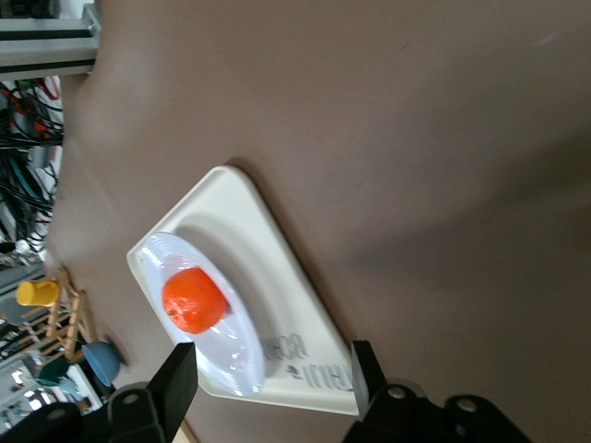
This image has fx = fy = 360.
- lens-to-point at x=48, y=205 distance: 85 cm.
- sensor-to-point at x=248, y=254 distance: 36 cm.
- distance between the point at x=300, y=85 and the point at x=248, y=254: 18 cm.
